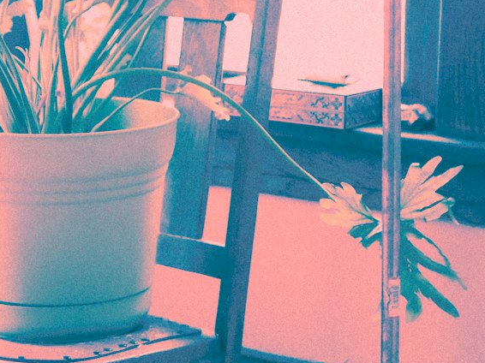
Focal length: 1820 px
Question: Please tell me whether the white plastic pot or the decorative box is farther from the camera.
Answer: the decorative box

